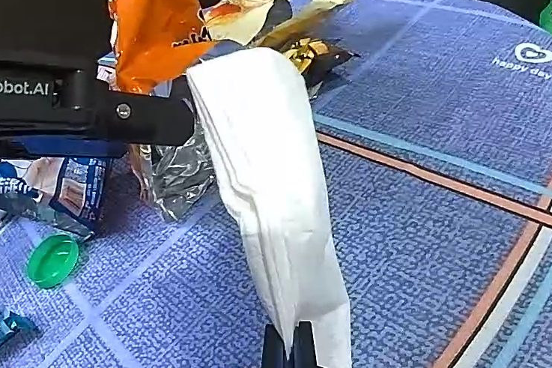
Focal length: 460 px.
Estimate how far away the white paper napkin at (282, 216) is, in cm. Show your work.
Actual size: about 2.5 cm
Opposite edges: (238, 229), (328, 203)
Apparent size = sqrt((328 - 238)^2 + (229 - 203)^2) = 94 px
Depth = focal length * actual size / apparent size = 460 * 2.5 / 94 = 12.2 cm
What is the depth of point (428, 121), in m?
0.243
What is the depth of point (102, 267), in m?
0.248
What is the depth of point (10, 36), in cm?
63.4
